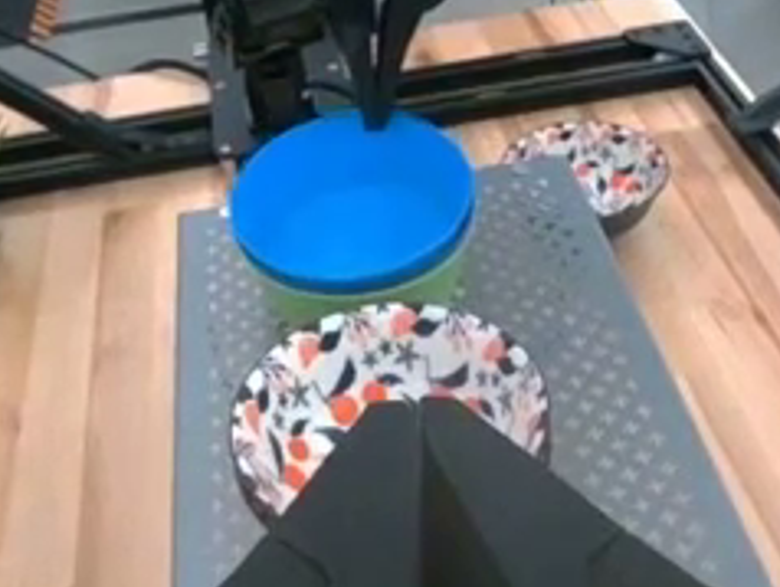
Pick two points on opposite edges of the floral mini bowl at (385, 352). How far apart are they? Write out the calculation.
Physical size ~ 12.0 cm
Edges: (230, 433), (533, 364)
Apparent size = sqrt((533 - 230)**2 + (433 - 364)**2) = 311 px
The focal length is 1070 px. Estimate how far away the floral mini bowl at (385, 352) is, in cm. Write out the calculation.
Depth = focal length * physical size / apparent size = 1070 * 12.0 / 311 = 41.3 cm
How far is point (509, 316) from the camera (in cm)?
52.8
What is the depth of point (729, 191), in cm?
81.8
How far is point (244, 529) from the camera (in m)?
0.45
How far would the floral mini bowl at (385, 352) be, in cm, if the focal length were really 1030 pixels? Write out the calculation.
Depth = focal length * physical size / apparent size = 1030 * 12.0 / 311 = 39.7 cm
